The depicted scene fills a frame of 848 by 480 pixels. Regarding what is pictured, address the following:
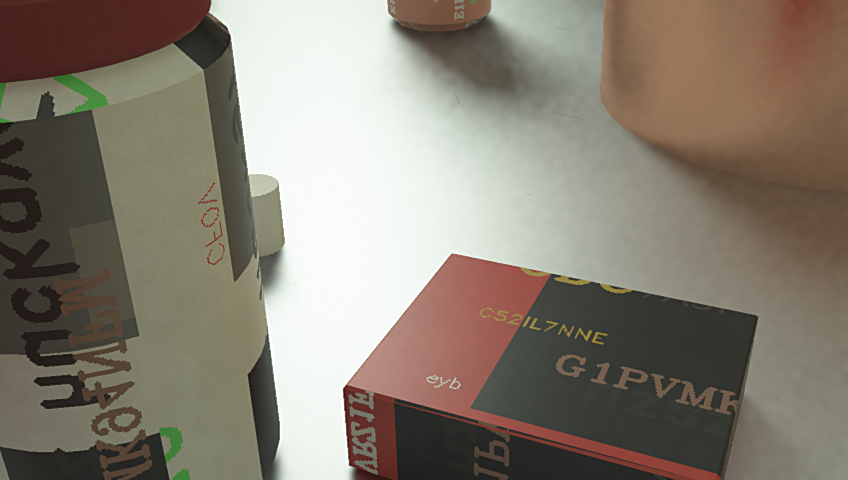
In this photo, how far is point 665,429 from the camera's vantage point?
20.8cm

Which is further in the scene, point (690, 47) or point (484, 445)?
point (690, 47)

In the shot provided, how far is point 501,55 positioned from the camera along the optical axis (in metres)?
0.51

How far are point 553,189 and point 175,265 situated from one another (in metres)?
0.21

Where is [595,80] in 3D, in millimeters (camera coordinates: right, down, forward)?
(86, -80, 471)

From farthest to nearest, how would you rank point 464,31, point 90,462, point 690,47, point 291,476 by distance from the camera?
point 464,31 → point 690,47 → point 291,476 → point 90,462

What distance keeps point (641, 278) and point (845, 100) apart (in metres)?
0.11

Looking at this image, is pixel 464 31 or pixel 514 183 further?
pixel 464 31

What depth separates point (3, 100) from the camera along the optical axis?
0.15 m

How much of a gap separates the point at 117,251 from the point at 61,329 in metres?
0.02

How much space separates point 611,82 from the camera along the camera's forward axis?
42.4 centimetres

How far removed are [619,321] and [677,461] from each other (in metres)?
0.05

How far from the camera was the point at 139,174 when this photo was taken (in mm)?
168

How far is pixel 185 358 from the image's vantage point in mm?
191

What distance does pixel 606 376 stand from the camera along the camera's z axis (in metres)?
0.23

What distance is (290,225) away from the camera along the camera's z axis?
1.139 ft

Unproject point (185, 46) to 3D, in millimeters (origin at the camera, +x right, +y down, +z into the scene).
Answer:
(-44, -36, 174)

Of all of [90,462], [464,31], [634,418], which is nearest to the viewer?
[90,462]

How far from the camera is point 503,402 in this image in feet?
0.71

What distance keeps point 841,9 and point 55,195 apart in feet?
0.91

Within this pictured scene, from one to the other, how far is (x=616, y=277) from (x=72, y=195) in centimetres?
19.4

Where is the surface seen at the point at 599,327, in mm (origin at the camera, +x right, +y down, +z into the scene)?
(45, 22, 242)

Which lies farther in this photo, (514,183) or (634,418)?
(514,183)
